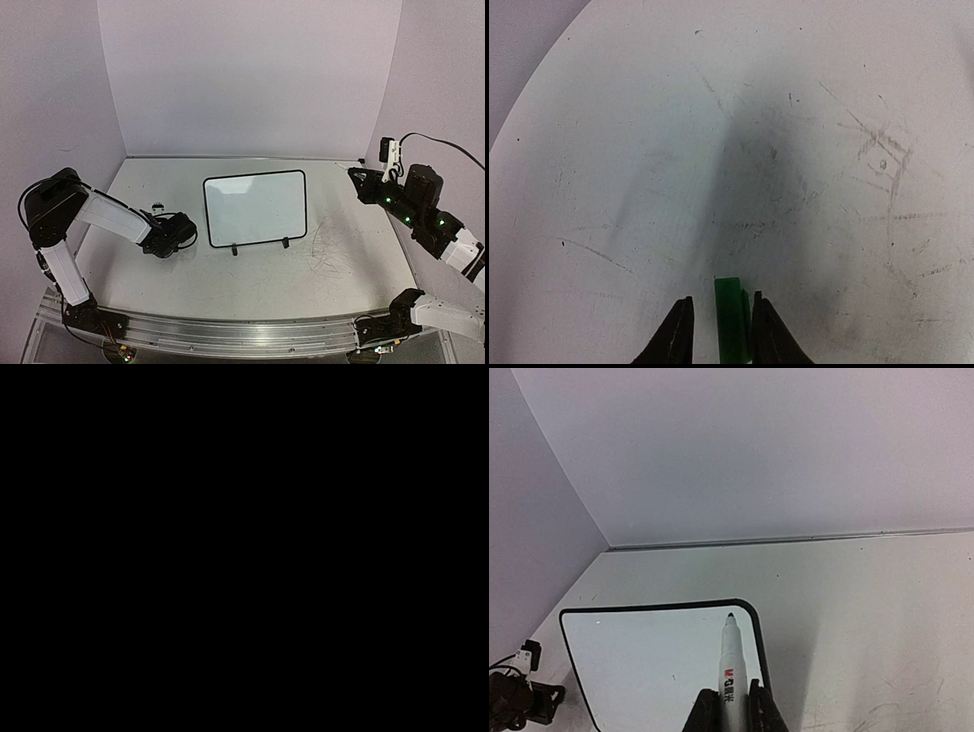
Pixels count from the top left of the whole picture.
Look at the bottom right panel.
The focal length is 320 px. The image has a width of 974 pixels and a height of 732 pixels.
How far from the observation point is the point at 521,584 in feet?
2.458

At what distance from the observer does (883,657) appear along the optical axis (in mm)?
384

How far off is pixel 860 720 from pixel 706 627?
0.756 ft

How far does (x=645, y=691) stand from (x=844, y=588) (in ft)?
1.160

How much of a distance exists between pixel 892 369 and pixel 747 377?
249 millimetres

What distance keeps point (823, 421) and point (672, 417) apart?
31.0 centimetres

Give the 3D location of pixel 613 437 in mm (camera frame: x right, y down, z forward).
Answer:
(-296, -278, 714)

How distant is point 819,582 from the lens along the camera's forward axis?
0.544 m

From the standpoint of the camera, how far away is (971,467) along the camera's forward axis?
1.416 ft

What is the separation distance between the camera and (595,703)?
1.302 feet

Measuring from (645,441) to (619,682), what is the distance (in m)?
0.533

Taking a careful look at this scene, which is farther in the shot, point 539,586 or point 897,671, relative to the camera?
point 539,586

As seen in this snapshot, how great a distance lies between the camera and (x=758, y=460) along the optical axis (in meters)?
0.609

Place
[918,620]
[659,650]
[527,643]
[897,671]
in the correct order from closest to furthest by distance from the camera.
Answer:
[659,650] → [897,671] → [918,620] → [527,643]

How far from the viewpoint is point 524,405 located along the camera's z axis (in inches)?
29.04

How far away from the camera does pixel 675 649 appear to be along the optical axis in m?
0.319

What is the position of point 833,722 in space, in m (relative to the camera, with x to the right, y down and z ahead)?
(0.128, 0.217, 0.342)

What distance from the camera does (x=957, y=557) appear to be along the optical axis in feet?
1.481

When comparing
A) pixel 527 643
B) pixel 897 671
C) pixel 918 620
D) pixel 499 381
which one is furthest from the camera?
pixel 499 381

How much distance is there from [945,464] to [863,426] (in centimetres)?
16.7

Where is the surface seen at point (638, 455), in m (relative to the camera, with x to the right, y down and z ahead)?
(-0.225, -0.229, 0.719)

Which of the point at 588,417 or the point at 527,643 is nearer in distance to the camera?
the point at 527,643

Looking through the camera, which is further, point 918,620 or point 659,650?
point 918,620
